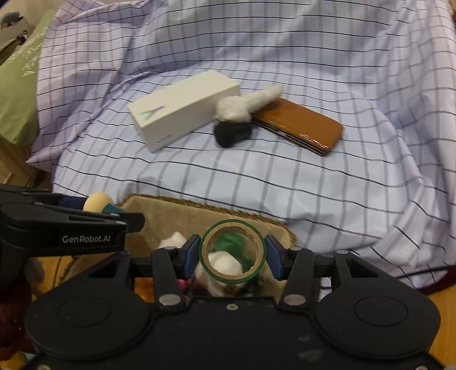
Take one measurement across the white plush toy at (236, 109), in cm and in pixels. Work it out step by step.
True span: about 9.3 cm
Edge pixels: (214, 115), (273, 100)
Apparent span = sqrt((273 - 214)^2 + (115 - 100)^2) = 61 px
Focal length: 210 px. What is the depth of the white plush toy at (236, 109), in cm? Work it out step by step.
Distance = focal length * true span / apparent span = 210 * 9.3 / 61 = 32.0 cm
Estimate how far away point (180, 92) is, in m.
0.320
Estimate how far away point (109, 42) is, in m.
0.399
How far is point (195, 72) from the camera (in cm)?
46.8
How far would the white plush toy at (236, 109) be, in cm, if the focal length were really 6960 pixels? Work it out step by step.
Distance = focal length * true span / apparent span = 6960 * 9.3 / 61 = 1061.1 cm
